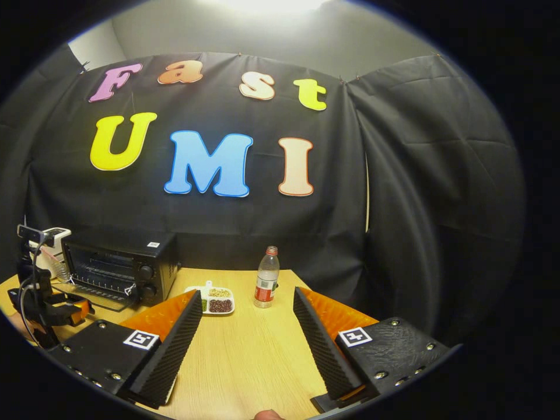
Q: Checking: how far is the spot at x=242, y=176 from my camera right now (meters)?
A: 0.683 m.
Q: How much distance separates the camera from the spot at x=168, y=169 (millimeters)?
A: Estimated at 596 mm.
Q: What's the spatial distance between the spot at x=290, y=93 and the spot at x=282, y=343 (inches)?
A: About 42.8 in.
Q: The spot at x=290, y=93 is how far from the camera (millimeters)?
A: Around 763 mm.
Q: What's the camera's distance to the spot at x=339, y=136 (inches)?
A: Depth: 33.4 in.
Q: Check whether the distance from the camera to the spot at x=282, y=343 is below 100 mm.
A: no
